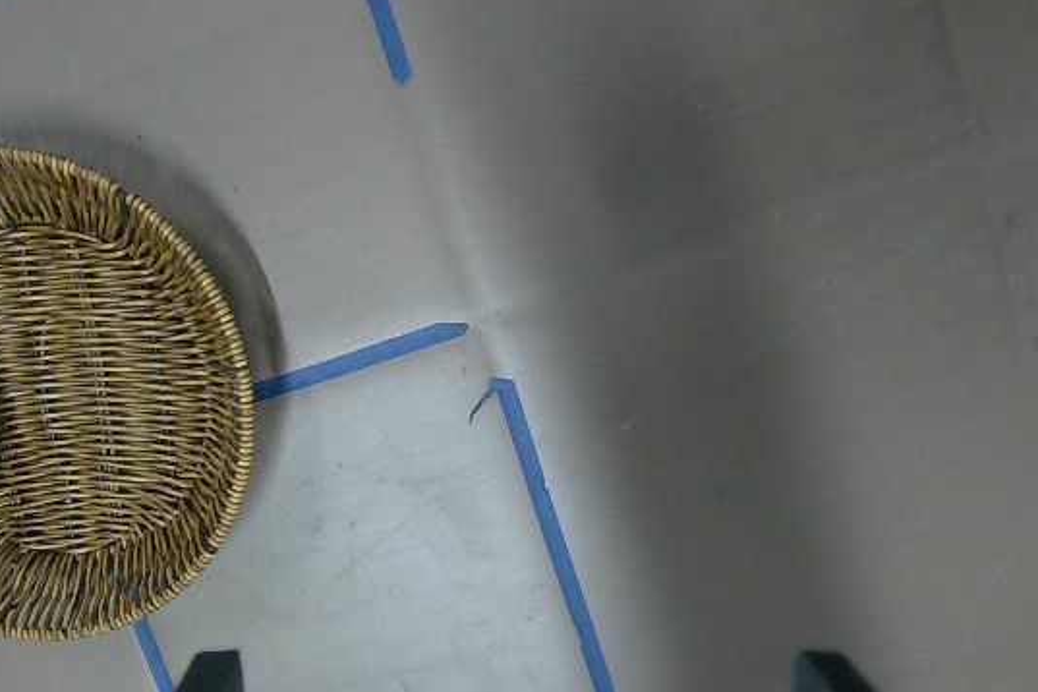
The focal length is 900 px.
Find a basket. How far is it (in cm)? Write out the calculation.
Position in the image: (74, 364)
Edges: (28, 151), (28, 638)
Span in the image = 638 - 151 = 487 px
True span ≈ 25.1 cm
Depth = focal length * true span / span in the image = 900 * 25.1 / 487 = 46.4 cm
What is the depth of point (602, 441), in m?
0.458
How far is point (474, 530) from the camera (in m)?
0.476
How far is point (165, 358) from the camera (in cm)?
46.2
